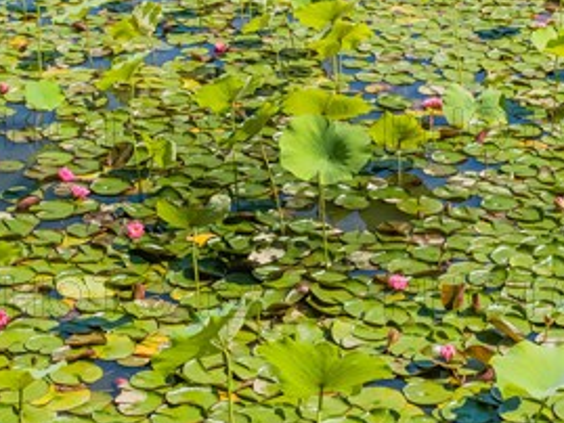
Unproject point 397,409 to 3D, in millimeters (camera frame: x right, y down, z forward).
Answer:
(235, 406, 2936)

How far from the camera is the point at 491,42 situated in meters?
5.29

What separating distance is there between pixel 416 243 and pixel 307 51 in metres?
1.64

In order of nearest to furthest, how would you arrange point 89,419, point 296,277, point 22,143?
point 89,419, point 296,277, point 22,143

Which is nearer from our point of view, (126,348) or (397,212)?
(126,348)

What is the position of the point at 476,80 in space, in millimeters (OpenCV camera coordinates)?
(663, -448, 4893)

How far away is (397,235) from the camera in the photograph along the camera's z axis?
372 cm

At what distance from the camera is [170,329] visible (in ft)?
10.5

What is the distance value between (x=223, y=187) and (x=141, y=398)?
1.12 m

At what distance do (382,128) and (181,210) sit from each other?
888mm

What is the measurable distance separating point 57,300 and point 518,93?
204 centimetres

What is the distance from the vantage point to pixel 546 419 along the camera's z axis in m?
2.92

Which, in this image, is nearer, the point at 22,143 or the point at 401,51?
the point at 22,143

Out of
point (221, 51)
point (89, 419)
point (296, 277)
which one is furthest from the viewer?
point (221, 51)

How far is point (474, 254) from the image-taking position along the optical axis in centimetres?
360

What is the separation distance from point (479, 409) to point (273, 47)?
8.19 feet

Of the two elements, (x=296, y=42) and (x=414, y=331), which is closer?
(x=414, y=331)

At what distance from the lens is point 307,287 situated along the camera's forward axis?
3.41 m

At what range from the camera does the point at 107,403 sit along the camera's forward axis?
2928 mm

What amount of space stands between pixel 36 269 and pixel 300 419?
90 centimetres

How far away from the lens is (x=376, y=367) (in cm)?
232

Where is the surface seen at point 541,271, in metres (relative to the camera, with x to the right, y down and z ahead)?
(0.63, 0.15, 3.52)

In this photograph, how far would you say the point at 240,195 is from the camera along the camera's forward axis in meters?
3.92
